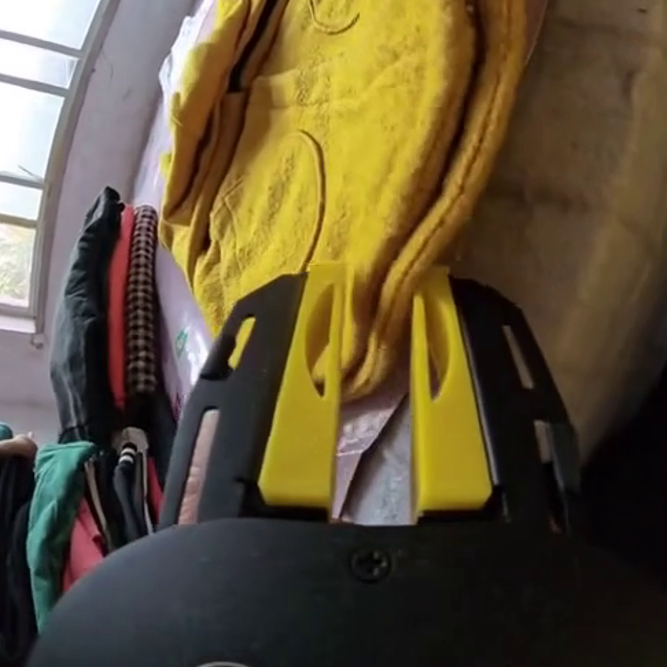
Between pixel column 78, row 309 and pixel column 459, row 486, how far is it?
a: 0.788 m b: 0.400 m
=> a: 0.788 m
How far off is pixel column 228, row 144 from whoever took this picture?
a: 0.215 m b: 0.101 m c: 0.047 m d: 0.460 m
=> d: 0.460 m
Is pixel column 224, row 257 or pixel column 155, row 250 the nearer one?
a: pixel column 155, row 250 b: pixel column 224, row 257
=> b: pixel column 224, row 257
Determine the distance from pixel column 224, row 257 to pixel column 155, row 250.
a: 0.210 m b: 0.597 m c: 0.354 m
=> b: 0.597 m
I want to know how far pixel column 269, row 26 is from the camera.
a: 0.208 m b: 0.407 m c: 0.055 m d: 0.107 m
=> b: 0.407 m
